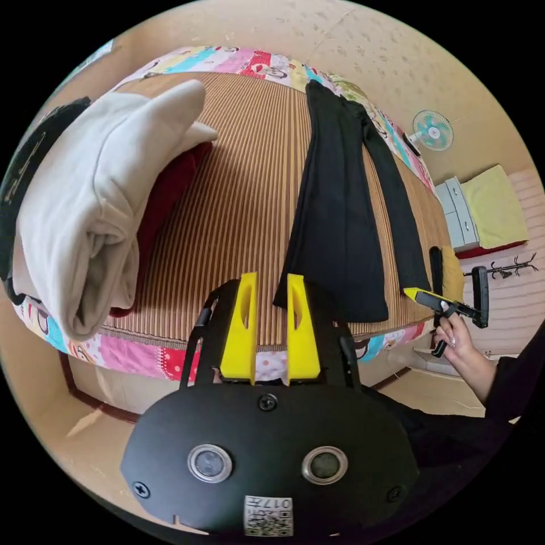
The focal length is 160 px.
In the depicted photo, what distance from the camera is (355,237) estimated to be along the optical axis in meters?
0.369

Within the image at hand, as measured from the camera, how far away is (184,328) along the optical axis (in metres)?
0.244

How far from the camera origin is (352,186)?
38.7 cm

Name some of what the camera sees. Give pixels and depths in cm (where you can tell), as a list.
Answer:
- yellow-green cloth [494, 198]
- bright patchwork cartoon-print sheet [142, 357]: 20.9 cm

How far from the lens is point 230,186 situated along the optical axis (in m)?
0.291

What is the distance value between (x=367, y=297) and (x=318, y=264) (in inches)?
6.65

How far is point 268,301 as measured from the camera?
29.5cm

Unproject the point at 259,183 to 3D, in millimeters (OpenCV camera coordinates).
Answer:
(-36, -201, 309)

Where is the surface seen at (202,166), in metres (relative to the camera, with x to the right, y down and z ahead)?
(-0.158, -0.238, 0.272)

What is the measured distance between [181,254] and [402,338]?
73.5 centimetres

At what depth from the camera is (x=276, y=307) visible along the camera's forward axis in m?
0.299

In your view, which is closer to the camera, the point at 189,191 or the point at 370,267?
the point at 189,191

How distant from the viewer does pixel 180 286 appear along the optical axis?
0.250m

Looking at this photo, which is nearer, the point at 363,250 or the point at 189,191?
the point at 189,191

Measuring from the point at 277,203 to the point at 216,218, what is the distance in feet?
0.433

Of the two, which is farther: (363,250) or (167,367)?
(363,250)

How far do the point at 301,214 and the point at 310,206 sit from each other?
0.125 ft

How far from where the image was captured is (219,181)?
0.284 metres
